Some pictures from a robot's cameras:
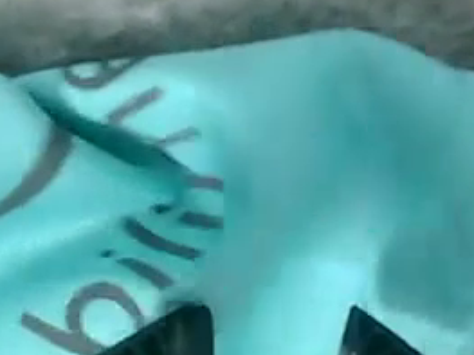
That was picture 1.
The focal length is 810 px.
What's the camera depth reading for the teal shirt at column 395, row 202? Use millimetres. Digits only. 126
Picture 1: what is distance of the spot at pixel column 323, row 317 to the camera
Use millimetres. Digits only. 134
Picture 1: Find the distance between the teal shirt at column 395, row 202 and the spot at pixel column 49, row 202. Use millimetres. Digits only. 53
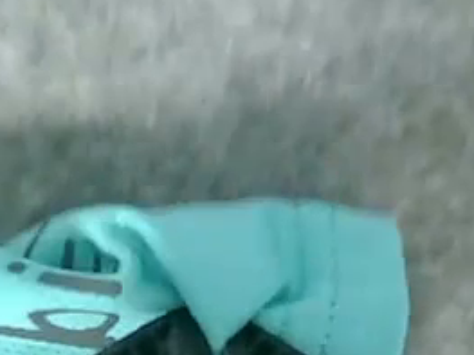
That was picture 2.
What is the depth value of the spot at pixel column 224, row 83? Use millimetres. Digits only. 146
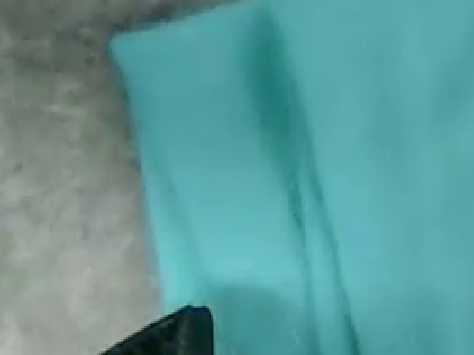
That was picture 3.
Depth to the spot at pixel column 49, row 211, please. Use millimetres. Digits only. 134
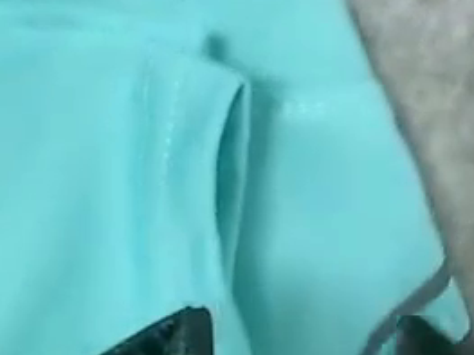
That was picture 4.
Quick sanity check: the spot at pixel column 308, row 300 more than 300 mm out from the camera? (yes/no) No.
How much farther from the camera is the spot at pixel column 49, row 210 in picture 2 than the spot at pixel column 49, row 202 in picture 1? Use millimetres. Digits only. 28
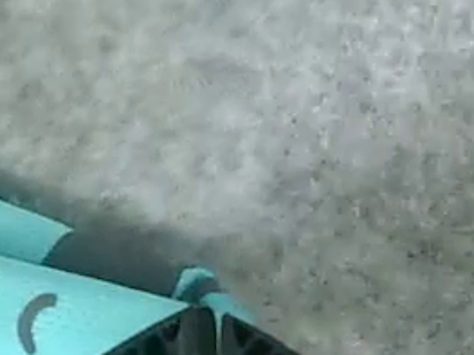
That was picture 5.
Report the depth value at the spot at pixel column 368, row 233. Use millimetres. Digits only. 145
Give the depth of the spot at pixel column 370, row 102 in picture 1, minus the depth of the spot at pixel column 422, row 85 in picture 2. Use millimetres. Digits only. -26
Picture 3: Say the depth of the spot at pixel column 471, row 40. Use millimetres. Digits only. 117
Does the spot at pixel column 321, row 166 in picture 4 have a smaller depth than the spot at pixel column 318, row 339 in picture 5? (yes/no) No.
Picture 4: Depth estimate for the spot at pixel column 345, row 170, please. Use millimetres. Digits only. 171
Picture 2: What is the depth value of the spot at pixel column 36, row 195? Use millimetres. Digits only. 152
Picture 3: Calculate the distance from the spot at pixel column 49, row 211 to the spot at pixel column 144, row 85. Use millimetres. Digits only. 27
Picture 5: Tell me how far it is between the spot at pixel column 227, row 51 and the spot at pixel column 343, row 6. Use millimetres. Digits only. 21
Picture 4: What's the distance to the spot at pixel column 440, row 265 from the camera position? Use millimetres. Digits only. 171
